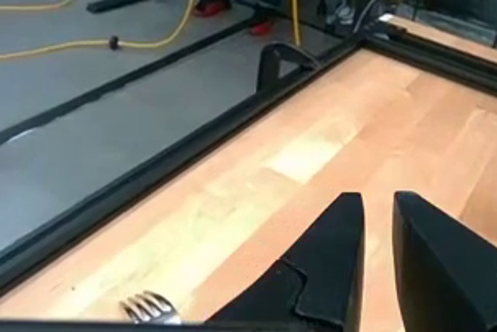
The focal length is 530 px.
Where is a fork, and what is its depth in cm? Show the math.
Location: (146, 306)
Opposite edges: (120, 306), (174, 308)
Apparent size = √((174 − 120)² + (308 − 306)²) = 54 px
Physical size ≈ 3.8 cm
Depth = focal length × physical size / apparent size = 530 × 3.8 / 54 = 37.3 cm
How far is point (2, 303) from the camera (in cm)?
36.0
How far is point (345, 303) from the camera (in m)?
0.063
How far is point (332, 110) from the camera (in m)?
0.654
